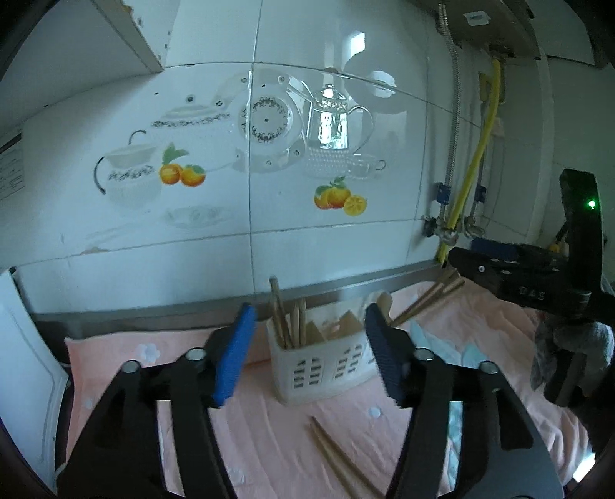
The camera is separated from the point at (386, 81) by 0.316 metres.
The camera is separated from the point at (135, 339) by 0.289 metres.
The camera is separated from the point at (232, 213) by 0.321 metres.
The camera is separated from the point at (200, 84) by 0.228 metres.
